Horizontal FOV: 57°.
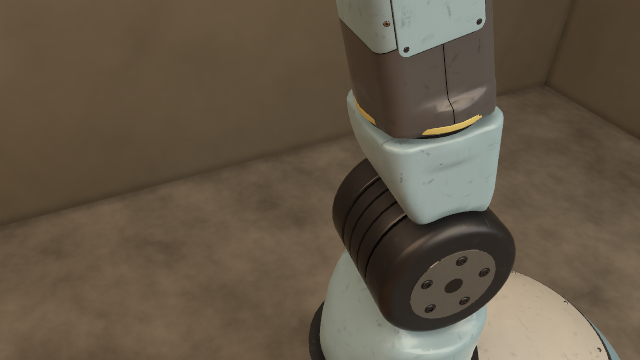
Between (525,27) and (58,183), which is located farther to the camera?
(525,27)

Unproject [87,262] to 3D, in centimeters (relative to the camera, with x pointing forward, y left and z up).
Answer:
(184.9, 72.8, -25.8)

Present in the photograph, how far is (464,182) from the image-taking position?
0.46 m

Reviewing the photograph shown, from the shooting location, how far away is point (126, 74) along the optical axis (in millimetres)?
1878

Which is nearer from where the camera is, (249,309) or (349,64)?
(349,64)

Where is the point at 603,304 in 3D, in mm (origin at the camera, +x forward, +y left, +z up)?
(1876, -900, -395)

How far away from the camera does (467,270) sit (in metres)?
0.50

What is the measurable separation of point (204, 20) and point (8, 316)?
41.79 inches

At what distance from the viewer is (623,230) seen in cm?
218.3

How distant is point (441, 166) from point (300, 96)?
189.3cm

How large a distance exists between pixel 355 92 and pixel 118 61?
5.146 feet

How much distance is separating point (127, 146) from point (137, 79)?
251mm

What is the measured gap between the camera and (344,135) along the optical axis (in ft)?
8.35

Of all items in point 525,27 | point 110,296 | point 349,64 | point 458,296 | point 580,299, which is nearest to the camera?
point 349,64

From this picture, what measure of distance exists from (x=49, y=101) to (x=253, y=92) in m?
0.69

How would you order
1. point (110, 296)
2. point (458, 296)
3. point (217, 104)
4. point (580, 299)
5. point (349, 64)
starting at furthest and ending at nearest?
point (217, 104) → point (580, 299) → point (110, 296) → point (458, 296) → point (349, 64)

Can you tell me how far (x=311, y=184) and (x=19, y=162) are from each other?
3.281 ft

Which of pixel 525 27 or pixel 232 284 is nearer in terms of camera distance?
pixel 232 284

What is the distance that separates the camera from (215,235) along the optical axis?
1992mm

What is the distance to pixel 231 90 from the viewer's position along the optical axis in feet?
6.95

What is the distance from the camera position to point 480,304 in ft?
1.79

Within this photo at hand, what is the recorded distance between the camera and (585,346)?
79.1 centimetres

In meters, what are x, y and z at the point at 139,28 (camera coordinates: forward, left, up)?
(1.817, 0.555, 0.466)
